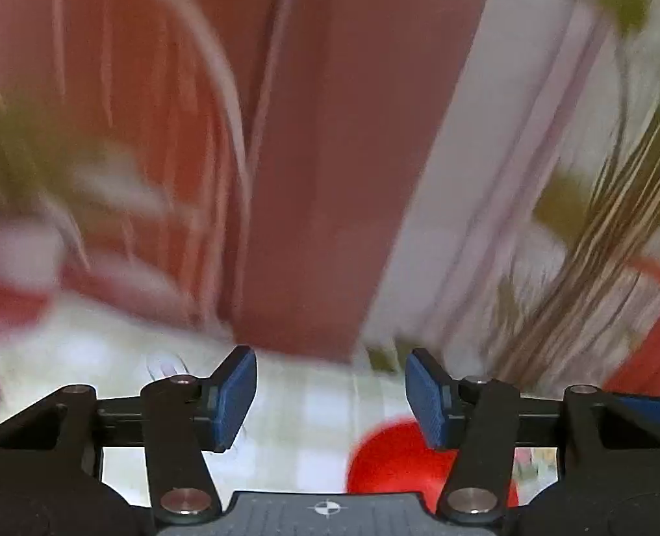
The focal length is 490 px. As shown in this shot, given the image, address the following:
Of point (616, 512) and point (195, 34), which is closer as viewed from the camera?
point (616, 512)

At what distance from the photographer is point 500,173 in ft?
1.112

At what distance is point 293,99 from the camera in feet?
0.983

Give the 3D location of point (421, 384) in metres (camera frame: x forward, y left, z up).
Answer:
(0.119, -0.023, -0.030)

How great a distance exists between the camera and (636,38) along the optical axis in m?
0.259

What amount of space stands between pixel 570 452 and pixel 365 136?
10.89 inches

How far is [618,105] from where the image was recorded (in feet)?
0.966

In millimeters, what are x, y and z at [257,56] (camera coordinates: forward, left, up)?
(276, 45, 131)

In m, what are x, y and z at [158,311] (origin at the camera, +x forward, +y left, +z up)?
(0.449, 0.167, -0.044)

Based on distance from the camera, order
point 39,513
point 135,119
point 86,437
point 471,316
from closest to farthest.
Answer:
point 39,513 < point 86,437 < point 135,119 < point 471,316

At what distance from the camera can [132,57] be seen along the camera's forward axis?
270 mm

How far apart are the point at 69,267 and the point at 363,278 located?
27.6 centimetres

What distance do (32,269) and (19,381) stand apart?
12.3cm

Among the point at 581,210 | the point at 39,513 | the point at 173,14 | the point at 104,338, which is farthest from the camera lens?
the point at 104,338

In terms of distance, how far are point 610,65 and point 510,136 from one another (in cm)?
9.3

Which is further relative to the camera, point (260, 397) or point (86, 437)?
point (260, 397)

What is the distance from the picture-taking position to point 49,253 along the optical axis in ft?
1.292

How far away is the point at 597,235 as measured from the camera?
37.2 centimetres

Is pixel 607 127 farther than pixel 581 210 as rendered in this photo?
No

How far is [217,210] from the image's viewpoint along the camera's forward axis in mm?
367

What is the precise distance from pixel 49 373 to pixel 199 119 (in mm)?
241

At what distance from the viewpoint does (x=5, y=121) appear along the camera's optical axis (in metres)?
0.290

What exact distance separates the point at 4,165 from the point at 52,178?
4.6 cm
